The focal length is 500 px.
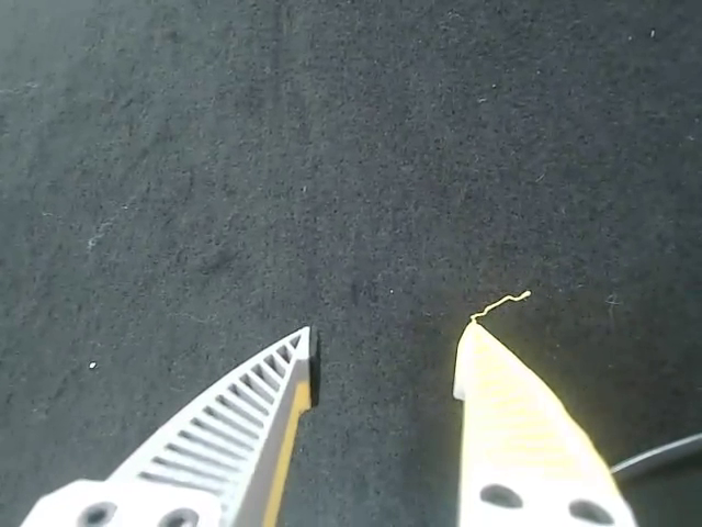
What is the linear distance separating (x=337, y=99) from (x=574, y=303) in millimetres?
117

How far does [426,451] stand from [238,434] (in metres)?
0.082

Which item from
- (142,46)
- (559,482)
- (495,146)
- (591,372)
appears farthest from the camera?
(142,46)

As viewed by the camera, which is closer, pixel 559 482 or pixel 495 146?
pixel 559 482

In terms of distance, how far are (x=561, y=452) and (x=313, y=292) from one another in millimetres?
109

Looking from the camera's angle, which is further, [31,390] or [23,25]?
[23,25]

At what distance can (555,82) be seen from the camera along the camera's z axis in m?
0.180

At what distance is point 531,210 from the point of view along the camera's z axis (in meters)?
0.169

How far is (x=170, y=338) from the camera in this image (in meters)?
0.189

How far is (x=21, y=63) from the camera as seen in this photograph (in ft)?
0.838

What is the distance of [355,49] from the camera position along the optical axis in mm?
206

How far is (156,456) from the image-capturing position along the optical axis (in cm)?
8.8

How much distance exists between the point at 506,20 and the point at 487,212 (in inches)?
3.13

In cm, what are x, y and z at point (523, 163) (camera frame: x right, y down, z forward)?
(6.4, -3.3, 17.4)

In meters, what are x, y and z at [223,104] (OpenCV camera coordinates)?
(-0.050, -0.065, 0.215)

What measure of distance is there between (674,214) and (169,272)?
178 millimetres

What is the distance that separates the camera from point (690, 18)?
0.175 metres

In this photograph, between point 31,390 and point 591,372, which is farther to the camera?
point 31,390

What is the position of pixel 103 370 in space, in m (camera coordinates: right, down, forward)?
(-0.090, 0.043, 0.191)

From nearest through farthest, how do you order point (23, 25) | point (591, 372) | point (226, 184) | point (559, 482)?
point (559, 482)
point (591, 372)
point (226, 184)
point (23, 25)

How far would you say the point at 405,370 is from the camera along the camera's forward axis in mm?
164

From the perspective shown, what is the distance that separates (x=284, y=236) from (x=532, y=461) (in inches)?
5.01

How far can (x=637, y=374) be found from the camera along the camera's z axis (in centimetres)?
14.8
